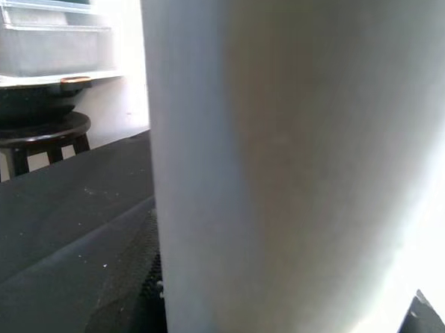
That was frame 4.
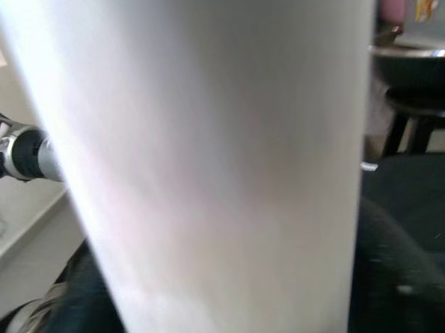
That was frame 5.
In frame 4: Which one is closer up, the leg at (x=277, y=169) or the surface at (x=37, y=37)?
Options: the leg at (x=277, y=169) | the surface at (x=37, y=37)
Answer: the leg at (x=277, y=169)
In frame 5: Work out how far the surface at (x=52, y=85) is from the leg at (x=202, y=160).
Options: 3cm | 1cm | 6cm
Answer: 3cm
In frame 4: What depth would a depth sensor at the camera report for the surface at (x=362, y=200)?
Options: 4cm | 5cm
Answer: 5cm
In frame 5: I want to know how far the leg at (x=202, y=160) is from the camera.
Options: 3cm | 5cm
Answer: 5cm
